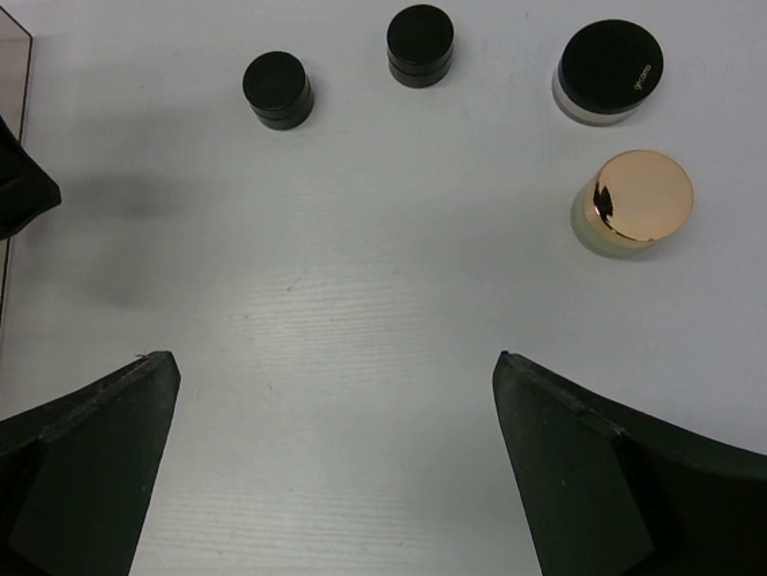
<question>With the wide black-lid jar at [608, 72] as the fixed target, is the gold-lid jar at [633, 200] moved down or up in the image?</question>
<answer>Up.</answer>
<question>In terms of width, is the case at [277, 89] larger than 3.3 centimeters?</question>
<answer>Yes.</answer>
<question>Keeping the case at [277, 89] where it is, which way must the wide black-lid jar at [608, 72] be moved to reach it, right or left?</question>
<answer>Left.</answer>
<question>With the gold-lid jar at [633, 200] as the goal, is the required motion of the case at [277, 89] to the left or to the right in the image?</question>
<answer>Right.</answer>
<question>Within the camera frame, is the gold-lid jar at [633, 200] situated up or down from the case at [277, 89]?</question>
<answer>Down.</answer>
